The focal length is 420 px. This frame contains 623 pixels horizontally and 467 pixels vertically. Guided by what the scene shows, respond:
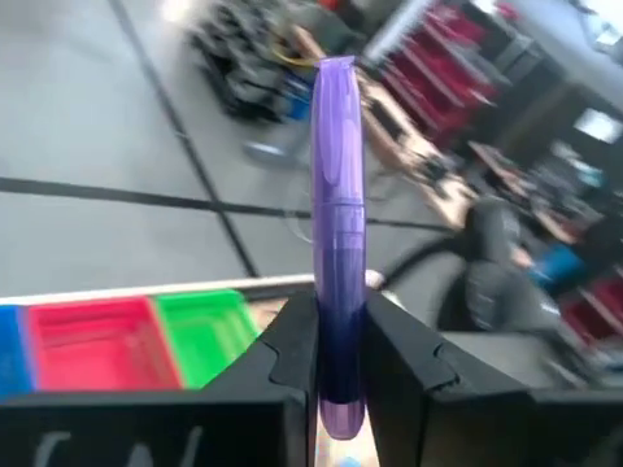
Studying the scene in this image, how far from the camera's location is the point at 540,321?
0.417 metres

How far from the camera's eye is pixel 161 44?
123.58 inches

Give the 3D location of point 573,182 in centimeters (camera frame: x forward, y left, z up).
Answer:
(394.6, -243.4, 47.8)

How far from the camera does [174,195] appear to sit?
6.737ft

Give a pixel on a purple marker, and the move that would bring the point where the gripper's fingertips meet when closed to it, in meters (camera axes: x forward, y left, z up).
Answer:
(336, 234), offset (-0.017, 0.002, 0.020)

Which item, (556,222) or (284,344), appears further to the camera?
(556,222)

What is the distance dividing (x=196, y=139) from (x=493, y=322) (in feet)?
7.859

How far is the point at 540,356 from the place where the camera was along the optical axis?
142.53 inches

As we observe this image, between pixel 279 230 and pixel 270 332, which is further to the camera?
pixel 279 230

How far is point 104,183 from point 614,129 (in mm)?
4181

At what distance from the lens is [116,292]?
1.502 ft

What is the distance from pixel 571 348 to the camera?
12.421 feet

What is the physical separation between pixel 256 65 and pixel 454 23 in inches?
113.99

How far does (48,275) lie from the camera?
1.355m

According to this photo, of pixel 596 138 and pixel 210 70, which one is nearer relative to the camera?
pixel 210 70

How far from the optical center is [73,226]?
1551mm

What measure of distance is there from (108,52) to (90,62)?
0.249 m

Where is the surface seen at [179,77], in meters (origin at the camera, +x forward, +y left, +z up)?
(2.949, 0.934, 1.106)
